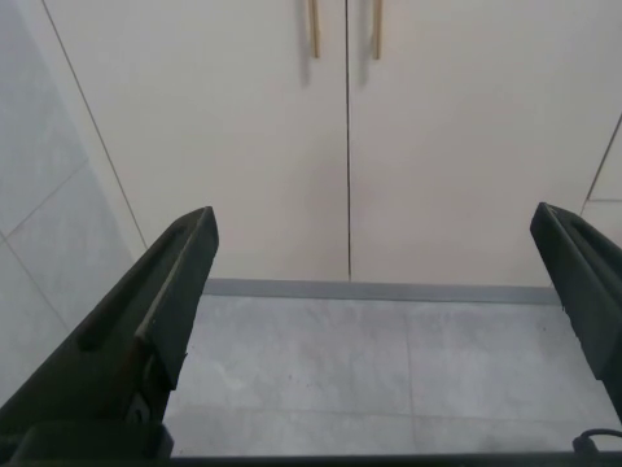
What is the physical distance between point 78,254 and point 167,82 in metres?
0.333

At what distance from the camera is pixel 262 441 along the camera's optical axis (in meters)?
0.783

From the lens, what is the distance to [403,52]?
59.5 centimetres

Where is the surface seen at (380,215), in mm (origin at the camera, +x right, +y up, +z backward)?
(133, 33, -795)

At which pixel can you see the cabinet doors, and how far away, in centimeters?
[347, 117], 67.2 centimeters

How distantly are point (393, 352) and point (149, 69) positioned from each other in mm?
706

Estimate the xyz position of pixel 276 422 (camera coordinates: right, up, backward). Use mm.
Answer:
(-65, -364, -810)

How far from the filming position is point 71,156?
729 mm

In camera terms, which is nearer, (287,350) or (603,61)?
(603,61)

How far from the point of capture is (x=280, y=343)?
954mm

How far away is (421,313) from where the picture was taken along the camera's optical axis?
3.213 ft

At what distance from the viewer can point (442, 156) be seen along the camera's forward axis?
697 mm

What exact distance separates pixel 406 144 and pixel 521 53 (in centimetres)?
21.3

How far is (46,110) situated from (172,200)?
240mm

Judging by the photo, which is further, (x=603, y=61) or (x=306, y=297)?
(x=306, y=297)

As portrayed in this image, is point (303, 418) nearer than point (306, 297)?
Yes

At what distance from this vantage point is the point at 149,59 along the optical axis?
25.41 inches

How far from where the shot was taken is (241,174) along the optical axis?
2.508ft
